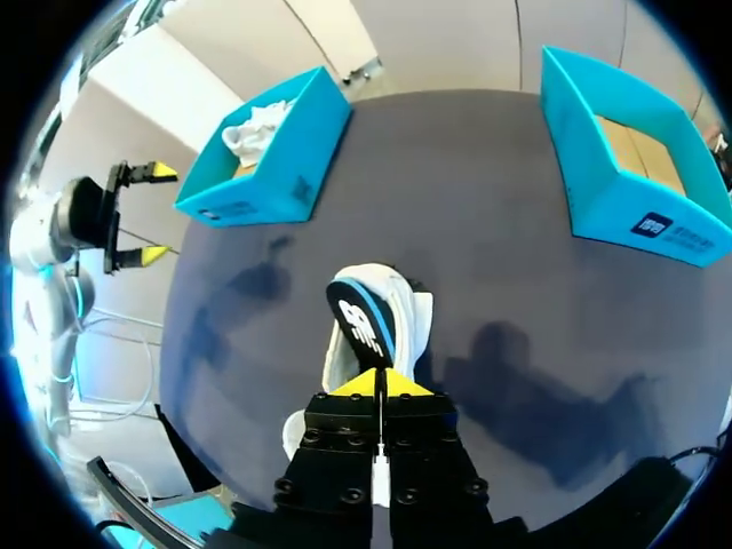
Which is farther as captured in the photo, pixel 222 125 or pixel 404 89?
pixel 404 89

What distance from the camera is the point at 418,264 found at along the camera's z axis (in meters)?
0.307

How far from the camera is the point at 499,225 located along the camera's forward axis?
0.923ft

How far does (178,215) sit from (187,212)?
1.274 metres

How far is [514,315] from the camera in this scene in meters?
0.251

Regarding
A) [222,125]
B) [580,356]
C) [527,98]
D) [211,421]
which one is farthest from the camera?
[222,125]

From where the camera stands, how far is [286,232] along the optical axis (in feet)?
1.327

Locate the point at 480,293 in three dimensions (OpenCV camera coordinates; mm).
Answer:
(118, 14, 271)

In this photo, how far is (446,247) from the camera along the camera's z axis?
0.300 m

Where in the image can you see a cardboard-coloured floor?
(652, 156)

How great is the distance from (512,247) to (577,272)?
95mm

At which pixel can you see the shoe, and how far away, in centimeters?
(370, 324), 19.9 centimeters

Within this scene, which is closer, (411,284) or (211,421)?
(411,284)

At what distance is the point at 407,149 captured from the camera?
0.361 meters

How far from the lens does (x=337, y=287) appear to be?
0.659 feet

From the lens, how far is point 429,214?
0.318 m

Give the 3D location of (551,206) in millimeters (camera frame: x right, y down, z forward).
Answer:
(233, -103, 259)

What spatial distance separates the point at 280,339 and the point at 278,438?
17.5cm

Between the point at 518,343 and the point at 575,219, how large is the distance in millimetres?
179
